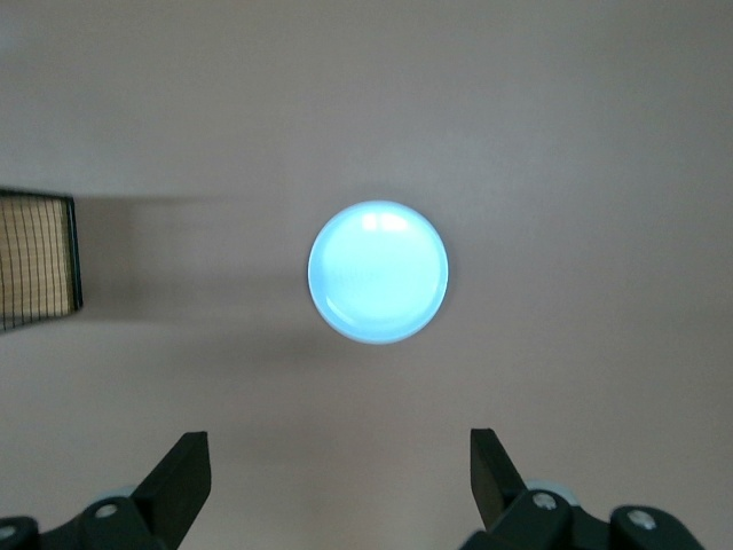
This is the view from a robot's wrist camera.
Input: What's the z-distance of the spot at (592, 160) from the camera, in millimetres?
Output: 578
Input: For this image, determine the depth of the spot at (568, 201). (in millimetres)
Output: 585
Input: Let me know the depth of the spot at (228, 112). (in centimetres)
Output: 58.0
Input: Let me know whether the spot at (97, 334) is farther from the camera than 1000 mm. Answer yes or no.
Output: no
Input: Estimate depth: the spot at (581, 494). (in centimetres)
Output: 63.2
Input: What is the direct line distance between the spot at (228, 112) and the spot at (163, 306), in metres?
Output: 0.278
